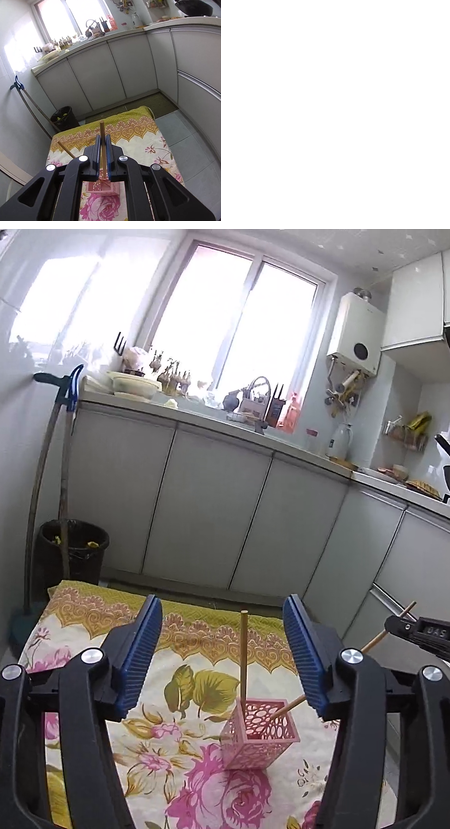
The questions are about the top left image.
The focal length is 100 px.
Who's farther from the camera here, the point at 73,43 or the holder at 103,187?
The point at 73,43 is the farther one.
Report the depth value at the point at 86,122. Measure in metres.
It's 1.187m away.
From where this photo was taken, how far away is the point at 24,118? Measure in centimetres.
The camera is 60.4cm from the point at 24,118.
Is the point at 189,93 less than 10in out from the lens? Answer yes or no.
No.
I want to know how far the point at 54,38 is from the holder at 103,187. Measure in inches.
Best guess: 72.1in.
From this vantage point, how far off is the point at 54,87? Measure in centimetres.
Looks like 96.7cm.
